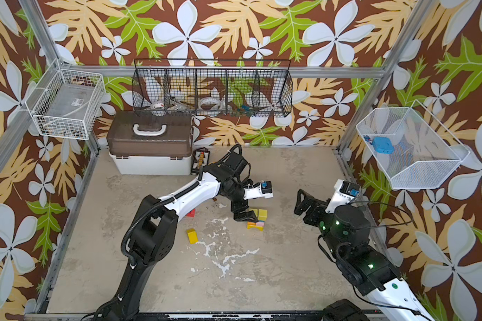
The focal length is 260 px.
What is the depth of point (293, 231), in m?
0.959
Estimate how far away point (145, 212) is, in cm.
56.6
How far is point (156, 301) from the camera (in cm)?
81.0
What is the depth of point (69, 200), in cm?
105.1
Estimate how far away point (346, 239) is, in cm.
54.6
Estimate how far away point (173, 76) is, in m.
0.945
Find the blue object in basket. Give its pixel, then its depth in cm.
(383, 145), 87.2 cm
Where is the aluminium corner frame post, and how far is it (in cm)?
(386, 69), 93.5 cm
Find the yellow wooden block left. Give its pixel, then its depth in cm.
(192, 234), 93.2 cm
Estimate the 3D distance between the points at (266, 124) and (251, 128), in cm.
6.9
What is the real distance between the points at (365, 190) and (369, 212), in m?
0.095
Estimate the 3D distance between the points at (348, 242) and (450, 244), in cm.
41.3
